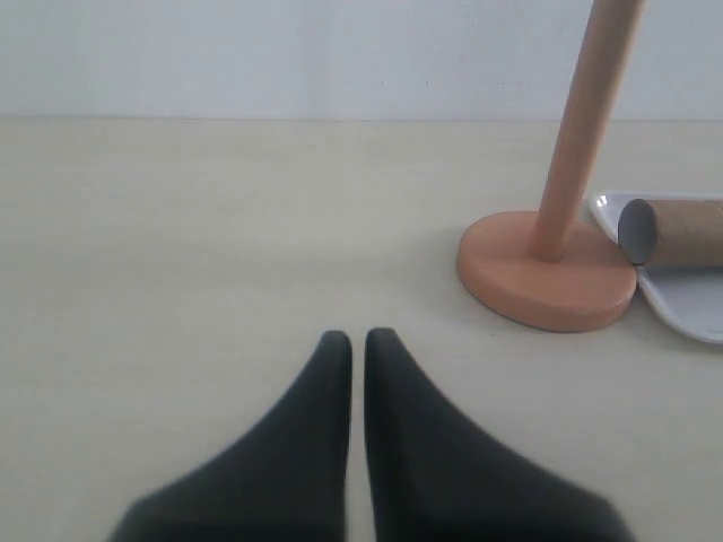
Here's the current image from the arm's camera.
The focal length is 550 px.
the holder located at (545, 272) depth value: 0.406 meters
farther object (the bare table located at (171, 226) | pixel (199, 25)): Pixel (199, 25)
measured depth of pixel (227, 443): 0.305 meters
